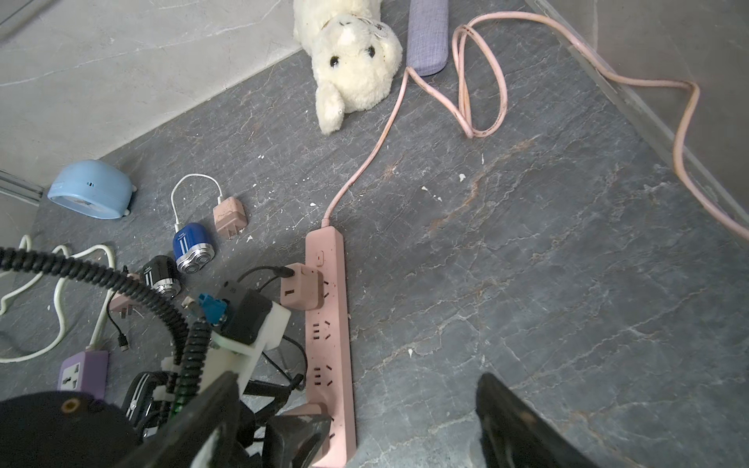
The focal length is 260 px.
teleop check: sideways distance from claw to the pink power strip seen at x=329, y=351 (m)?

left by 0.036

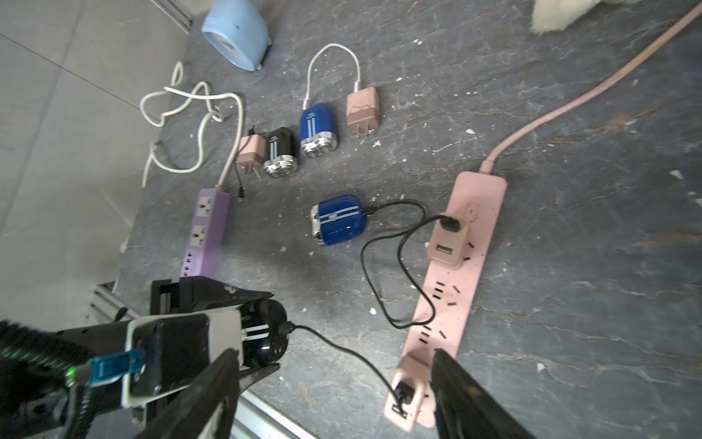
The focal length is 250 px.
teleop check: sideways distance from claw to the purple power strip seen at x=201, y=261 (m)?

left by 0.230

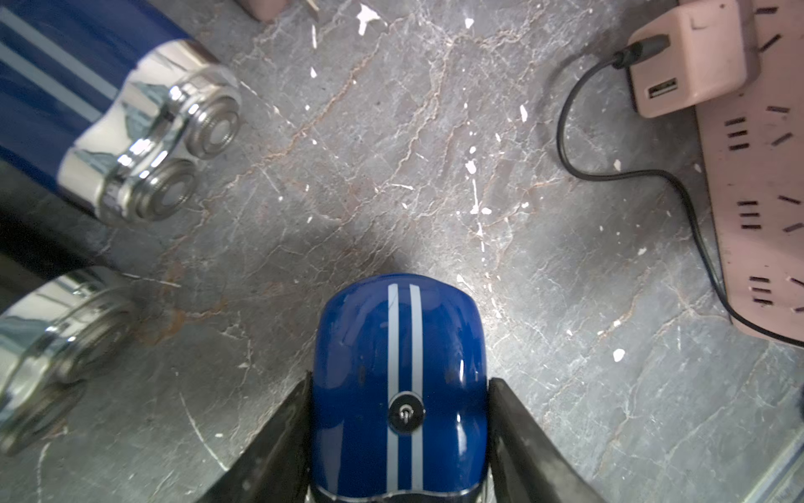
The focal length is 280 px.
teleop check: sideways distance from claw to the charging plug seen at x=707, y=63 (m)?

right by 0.135

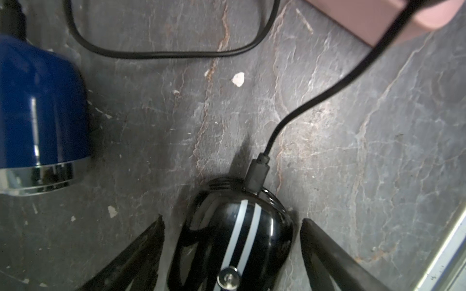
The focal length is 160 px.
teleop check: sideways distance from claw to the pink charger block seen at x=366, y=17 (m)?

right by 0.061

